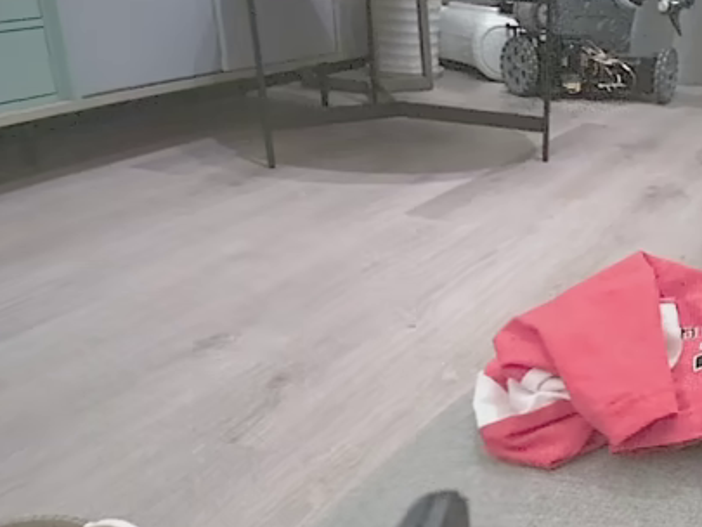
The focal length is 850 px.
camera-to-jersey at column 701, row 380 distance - 0.36 metres
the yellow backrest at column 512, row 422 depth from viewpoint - no yellow backrest visible
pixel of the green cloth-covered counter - not in this picture
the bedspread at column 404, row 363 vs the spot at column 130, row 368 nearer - not found
